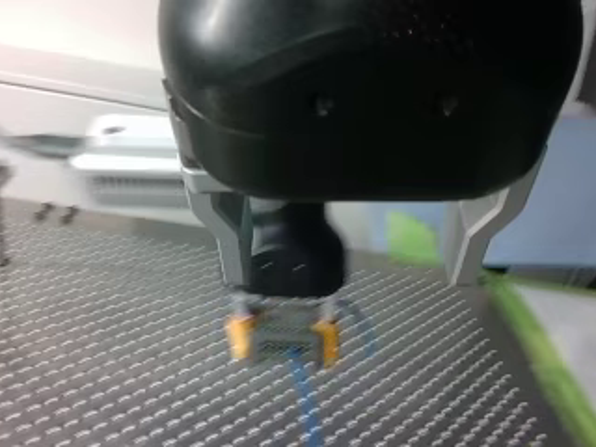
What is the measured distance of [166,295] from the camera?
582mm

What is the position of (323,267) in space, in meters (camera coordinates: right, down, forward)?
(0.014, 0.024, 0.305)

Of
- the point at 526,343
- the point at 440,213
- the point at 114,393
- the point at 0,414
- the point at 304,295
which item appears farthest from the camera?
the point at 440,213

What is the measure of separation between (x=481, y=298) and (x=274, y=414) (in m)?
0.357

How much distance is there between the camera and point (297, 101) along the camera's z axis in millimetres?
80

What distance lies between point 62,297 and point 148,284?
8.4cm

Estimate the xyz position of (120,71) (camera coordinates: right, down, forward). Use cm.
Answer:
(-35.2, -30.1, 114.3)

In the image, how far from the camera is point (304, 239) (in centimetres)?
30.1

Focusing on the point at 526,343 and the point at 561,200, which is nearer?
the point at 526,343

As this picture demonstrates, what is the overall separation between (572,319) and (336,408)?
1.277 ft

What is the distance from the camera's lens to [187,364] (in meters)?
0.487

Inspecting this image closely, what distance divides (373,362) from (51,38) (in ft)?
3.060

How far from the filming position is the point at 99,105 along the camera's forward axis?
1148mm

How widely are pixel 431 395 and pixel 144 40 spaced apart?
2.975 ft

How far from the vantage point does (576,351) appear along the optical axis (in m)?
0.630

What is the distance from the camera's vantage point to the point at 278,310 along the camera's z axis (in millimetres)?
332

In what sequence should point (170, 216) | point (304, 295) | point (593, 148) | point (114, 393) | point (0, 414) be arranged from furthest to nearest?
point (593, 148) → point (170, 216) → point (114, 393) → point (0, 414) → point (304, 295)

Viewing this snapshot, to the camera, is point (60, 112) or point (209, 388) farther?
point (60, 112)

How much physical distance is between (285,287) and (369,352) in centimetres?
27.1

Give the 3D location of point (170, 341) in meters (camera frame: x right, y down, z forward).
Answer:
(-0.115, 0.107, 0.512)

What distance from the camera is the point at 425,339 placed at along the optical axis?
1.935 ft

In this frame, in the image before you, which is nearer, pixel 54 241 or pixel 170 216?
pixel 54 241

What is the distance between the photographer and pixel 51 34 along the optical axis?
1.111m
